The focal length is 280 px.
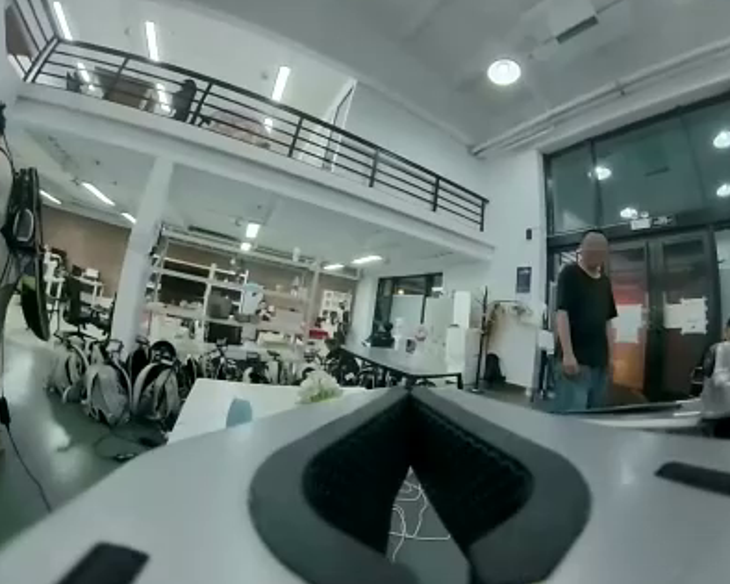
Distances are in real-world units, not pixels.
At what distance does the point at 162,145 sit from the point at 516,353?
550.5 cm

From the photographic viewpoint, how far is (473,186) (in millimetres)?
4869

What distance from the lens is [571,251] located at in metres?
3.64

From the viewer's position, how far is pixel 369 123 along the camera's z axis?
3.95m

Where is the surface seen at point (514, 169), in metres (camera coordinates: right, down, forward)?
(2.733, -2.229, 4.377)

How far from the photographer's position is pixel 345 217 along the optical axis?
148.90 inches

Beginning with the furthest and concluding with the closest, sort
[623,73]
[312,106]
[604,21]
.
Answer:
[312,106]
[623,73]
[604,21]

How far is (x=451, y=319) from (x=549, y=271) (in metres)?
1.93

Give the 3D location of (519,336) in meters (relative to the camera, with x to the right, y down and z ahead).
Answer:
(2.394, 0.757, 4.000)

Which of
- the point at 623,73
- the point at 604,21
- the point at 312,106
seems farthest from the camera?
the point at 312,106

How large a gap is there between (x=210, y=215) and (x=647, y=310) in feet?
23.32

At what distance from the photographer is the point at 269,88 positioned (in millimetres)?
4944

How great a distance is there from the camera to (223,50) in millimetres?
3991

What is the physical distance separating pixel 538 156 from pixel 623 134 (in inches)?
59.54

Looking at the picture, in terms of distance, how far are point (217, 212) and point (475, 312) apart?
16.000ft

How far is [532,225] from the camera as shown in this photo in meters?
4.01

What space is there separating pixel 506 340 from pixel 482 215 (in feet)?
7.77

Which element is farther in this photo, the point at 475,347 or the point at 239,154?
the point at 475,347

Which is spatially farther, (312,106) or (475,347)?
(312,106)

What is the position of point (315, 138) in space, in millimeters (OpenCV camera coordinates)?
(-812, -2343, 3923)

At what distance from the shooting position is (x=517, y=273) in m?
4.18

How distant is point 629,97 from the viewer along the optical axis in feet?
7.87
